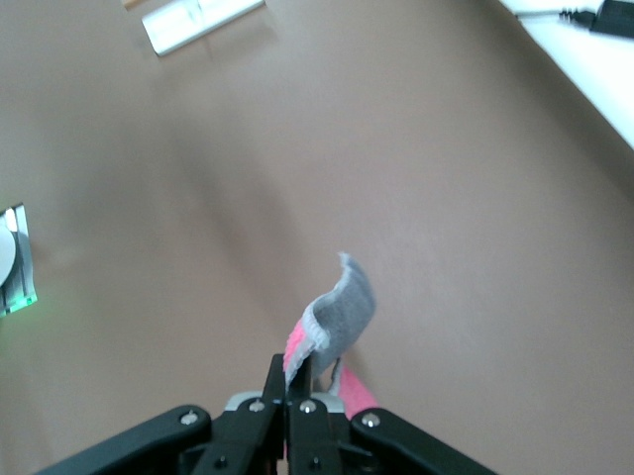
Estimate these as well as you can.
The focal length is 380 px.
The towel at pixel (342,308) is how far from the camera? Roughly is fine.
7 in
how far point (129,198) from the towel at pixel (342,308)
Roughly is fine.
24 in
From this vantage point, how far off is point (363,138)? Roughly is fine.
25 in
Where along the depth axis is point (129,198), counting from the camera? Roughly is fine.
26 in
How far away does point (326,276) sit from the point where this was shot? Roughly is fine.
22 in
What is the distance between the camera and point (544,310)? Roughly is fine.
20 in
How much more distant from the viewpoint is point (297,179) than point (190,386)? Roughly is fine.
3 in
